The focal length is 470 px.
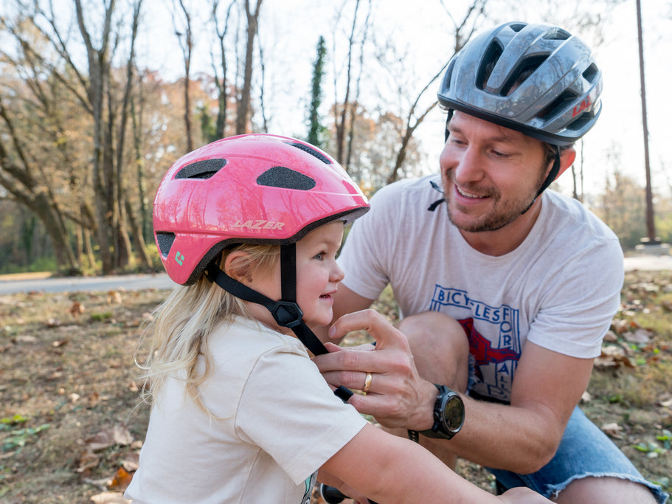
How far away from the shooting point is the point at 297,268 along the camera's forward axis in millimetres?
1655

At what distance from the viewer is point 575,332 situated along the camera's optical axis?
215cm

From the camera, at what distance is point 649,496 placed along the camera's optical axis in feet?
6.42

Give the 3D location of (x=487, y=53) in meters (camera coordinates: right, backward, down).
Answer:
(0.77, -2.40, -1.01)

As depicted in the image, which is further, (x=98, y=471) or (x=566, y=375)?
(x=98, y=471)

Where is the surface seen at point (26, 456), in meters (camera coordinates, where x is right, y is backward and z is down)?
(-1.95, -3.04, 1.29)

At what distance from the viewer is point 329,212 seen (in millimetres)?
1647

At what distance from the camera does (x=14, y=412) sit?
3573mm

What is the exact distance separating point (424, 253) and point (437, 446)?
3.21ft

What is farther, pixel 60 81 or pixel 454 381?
pixel 60 81

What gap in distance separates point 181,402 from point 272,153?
90 cm

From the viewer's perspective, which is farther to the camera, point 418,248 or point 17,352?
point 17,352

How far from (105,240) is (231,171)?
675 inches

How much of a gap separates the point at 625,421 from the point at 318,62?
589 inches

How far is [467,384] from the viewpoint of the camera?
239 cm

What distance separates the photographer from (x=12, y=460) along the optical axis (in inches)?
118

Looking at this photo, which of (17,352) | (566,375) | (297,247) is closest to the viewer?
(297,247)

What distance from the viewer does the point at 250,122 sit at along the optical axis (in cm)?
1754

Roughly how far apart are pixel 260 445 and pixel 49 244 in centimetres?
5360

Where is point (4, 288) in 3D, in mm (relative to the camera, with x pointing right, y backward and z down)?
(-7047, -10265, 783)

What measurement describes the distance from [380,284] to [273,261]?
1.10 metres

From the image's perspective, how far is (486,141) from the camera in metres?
2.29

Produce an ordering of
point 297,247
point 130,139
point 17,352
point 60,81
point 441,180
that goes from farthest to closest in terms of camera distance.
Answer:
1. point 130,139
2. point 60,81
3. point 17,352
4. point 441,180
5. point 297,247
